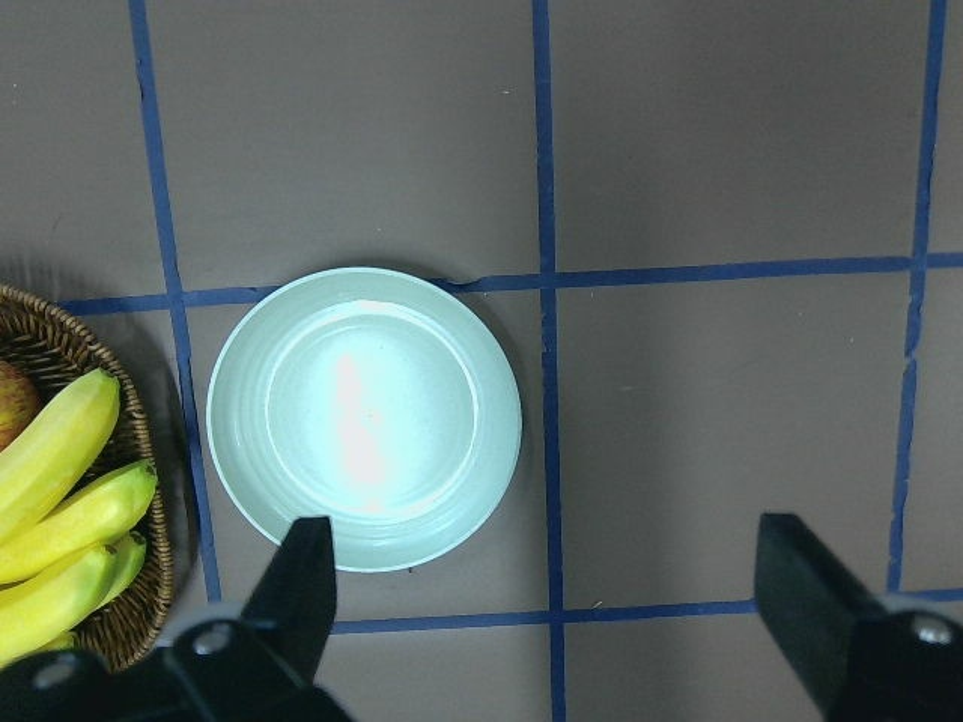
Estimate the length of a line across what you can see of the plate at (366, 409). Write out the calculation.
True span ~ 19.5 cm
Opposite edges: (219, 359), (511, 476)
Apparent span = sqrt((511 - 219)**2 + (476 - 359)**2) = 315 px
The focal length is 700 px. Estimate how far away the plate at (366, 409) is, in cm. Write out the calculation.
Distance from the camera = focal length * true span / apparent span = 700 * 19.5 / 315 = 43.3 cm
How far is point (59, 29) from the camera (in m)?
0.414
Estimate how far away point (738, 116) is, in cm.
43.0
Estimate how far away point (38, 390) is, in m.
0.441
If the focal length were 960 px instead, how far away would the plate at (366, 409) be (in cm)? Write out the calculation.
Distance from the camera = focal length * true span / apparent span = 960 * 19.5 / 315 = 59.4 cm
